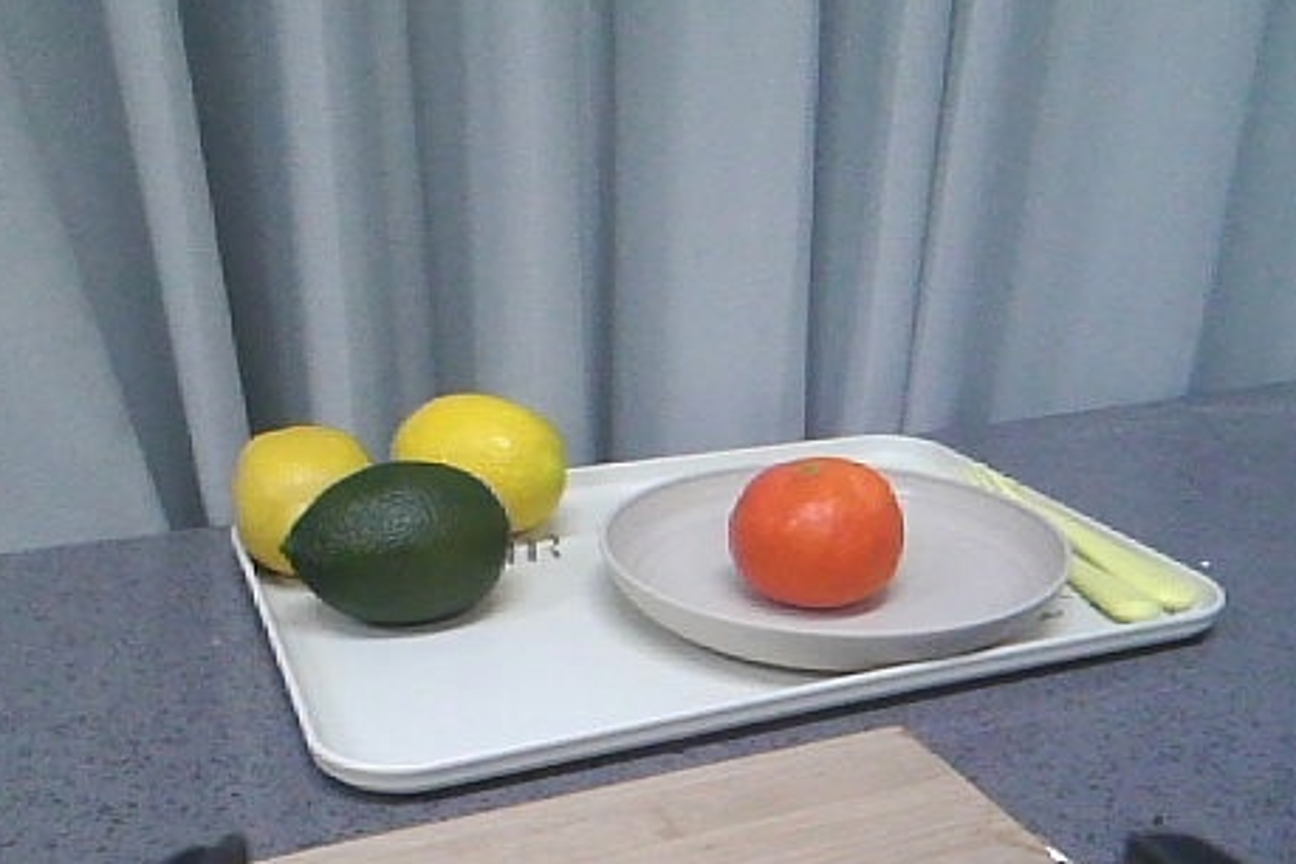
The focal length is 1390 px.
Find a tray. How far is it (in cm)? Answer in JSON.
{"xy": [554, 679], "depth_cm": 52.0}
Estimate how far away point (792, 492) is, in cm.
55.5
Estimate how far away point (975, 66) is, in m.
0.75
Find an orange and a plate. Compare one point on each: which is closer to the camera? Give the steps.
Orange: pixel (817, 523), depth ≈ 54.3 cm
Plate: pixel (981, 568), depth ≈ 62.1 cm
Compare the depths: 54.3 < 62.1
Answer: orange
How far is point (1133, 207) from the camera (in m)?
0.86
